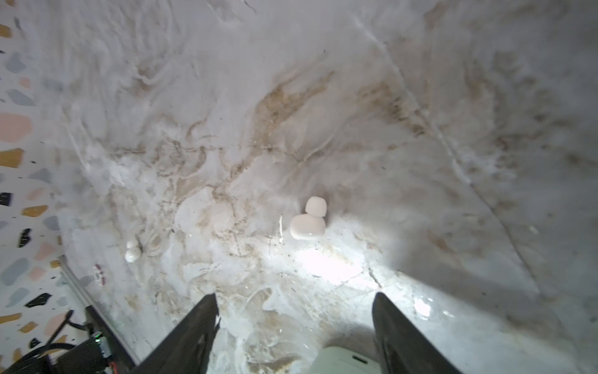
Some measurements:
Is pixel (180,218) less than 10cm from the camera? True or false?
false
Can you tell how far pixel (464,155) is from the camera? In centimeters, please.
8.7cm
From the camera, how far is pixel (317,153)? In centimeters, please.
12.1cm
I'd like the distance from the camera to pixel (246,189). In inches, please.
6.1in
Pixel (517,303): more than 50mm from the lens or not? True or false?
true
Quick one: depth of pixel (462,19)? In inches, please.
3.2in
